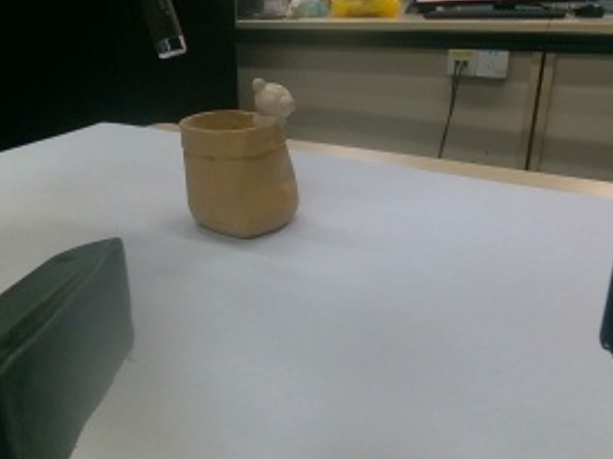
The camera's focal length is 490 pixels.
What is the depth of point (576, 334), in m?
0.241
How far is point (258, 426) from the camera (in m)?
0.197
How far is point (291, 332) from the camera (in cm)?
25.1
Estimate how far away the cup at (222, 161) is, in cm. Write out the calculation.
True size ≈ 7.6 cm
Endpoints: (184, 164), (289, 157)
Size in the image = √((289 − 184)² + (164 − 157)²) = 105 px
Distance from the camera = focal length × true size / size in the image = 490 × 7.6 / 105 = 35.5 cm
